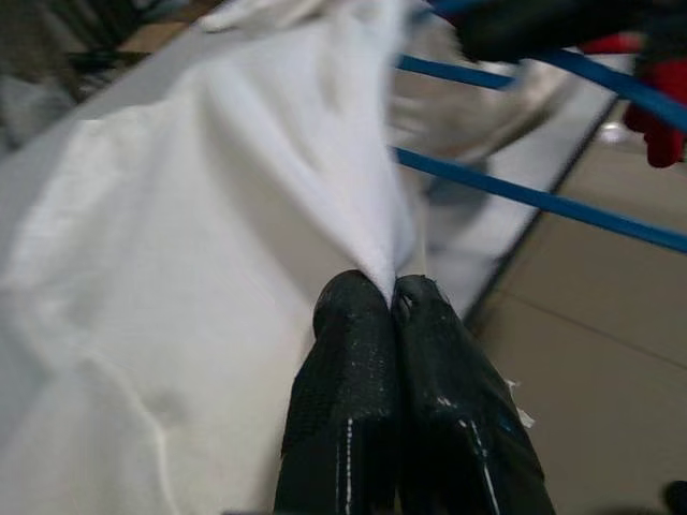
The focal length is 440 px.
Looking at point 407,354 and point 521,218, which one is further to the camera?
point 521,218

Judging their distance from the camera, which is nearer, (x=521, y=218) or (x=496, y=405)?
(x=496, y=405)

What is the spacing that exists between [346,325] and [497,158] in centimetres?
24.7

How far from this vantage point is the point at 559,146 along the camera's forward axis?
0.27 m

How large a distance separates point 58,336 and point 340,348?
28.3 centimetres

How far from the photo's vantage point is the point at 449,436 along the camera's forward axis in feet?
0.18

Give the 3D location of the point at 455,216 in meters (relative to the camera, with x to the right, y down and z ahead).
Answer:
(0.067, -0.027, 0.268)

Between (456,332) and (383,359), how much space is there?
0.01m

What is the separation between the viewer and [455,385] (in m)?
0.06

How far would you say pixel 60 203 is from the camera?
428 mm

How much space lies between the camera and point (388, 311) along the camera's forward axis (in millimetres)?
78

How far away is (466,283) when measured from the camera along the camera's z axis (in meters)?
0.24

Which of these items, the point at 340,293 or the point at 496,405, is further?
the point at 340,293

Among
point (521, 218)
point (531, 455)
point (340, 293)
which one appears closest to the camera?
point (531, 455)

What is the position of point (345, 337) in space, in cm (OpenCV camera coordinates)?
(0.0, 1.2, 6.9)

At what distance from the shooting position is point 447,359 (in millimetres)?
64

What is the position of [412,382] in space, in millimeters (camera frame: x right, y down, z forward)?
(9, 18, 63)

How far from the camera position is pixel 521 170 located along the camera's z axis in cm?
27.2

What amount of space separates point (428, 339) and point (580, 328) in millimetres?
928

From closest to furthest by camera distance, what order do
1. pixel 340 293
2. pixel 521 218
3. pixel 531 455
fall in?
pixel 531 455 → pixel 340 293 → pixel 521 218

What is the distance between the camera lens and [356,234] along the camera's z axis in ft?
0.31

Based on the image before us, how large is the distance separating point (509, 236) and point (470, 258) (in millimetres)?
26
